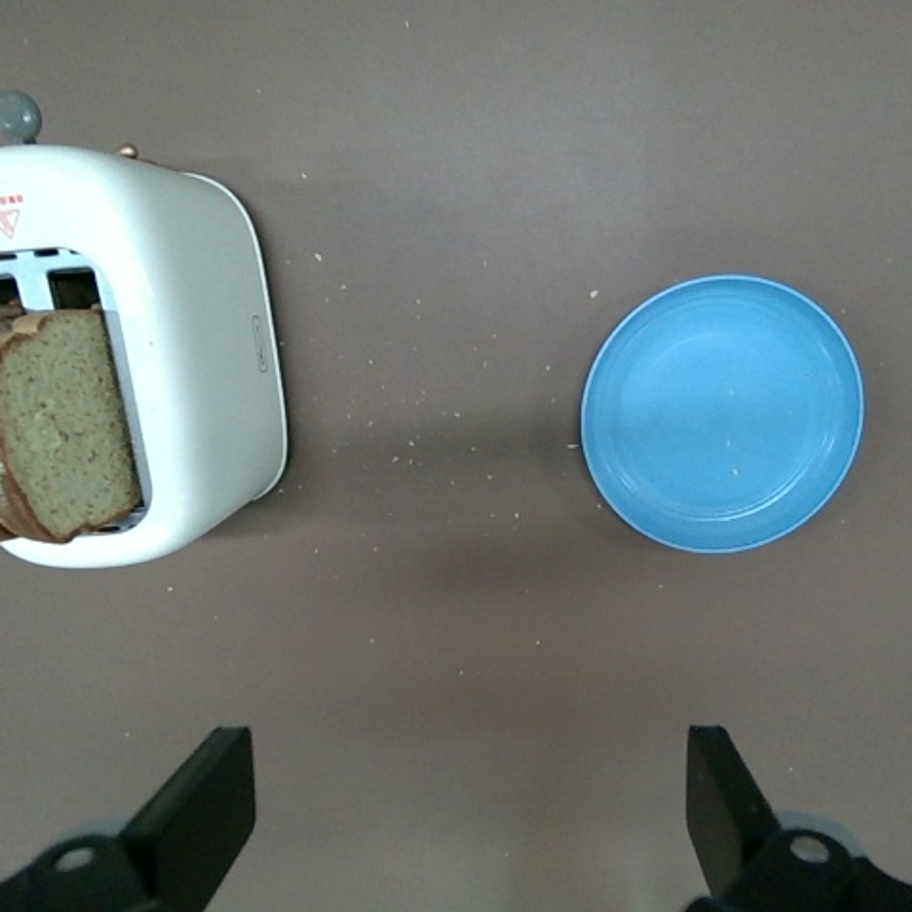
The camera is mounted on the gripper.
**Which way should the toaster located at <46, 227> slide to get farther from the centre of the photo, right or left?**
left

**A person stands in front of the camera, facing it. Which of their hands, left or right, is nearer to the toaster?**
right

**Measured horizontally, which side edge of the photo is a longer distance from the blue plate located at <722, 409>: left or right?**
left

